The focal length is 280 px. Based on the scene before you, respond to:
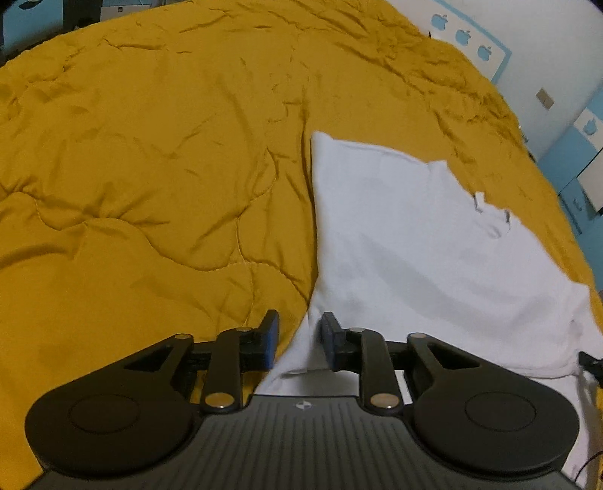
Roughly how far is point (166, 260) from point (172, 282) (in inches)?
0.61

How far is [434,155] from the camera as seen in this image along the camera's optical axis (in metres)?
0.39

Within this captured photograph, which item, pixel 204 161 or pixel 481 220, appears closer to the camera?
pixel 204 161

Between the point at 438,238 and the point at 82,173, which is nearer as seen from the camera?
the point at 82,173

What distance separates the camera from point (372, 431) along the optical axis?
51 mm

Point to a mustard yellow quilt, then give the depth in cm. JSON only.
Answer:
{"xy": [151, 151], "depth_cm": 19.8}

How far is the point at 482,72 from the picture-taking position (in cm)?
121.3

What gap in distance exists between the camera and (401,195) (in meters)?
0.27

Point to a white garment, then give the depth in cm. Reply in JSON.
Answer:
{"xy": [415, 241], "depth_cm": 23.3}

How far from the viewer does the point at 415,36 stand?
898 millimetres

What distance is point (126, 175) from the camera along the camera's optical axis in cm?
17.7

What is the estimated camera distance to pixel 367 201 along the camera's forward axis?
0.789 ft

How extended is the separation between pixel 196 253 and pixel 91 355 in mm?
91

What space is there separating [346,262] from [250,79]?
293 millimetres

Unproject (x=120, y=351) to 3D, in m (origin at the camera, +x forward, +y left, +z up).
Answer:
(0.115, 0.093, -0.051)

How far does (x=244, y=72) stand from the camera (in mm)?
334

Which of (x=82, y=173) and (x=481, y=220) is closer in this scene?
(x=82, y=173)

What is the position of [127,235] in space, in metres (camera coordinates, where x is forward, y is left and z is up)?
(0.154, 0.112, 0.010)

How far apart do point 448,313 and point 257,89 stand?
0.33 m
